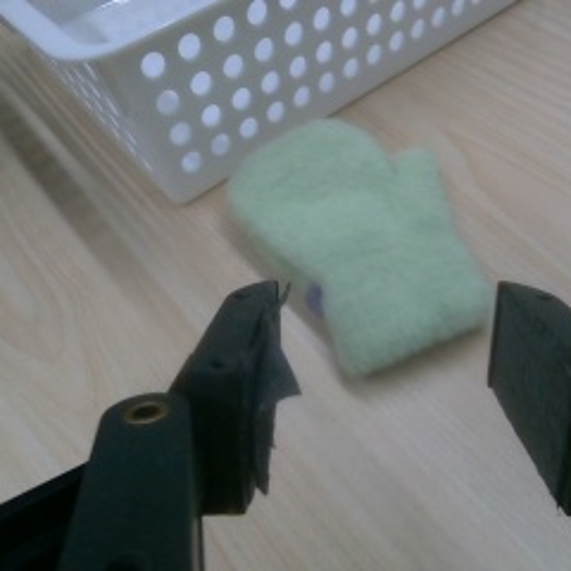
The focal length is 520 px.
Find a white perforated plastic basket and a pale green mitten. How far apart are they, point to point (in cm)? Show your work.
White perforated plastic basket: pixel (198, 74), depth ~ 19.5 cm
Pale green mitten: pixel (341, 208), depth ~ 20.8 cm
Gap across the image ~ 7.2 cm
Depth gap = 20.8 - 19.5 = 1.3 cm
Distance = sqrt(gap across the image**2 + depth gap**2) = sqrt(7.2**2 + 1.3**2) = 7.3 cm
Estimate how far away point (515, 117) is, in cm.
25.3
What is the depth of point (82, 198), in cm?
24.7
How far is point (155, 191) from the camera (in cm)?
24.6
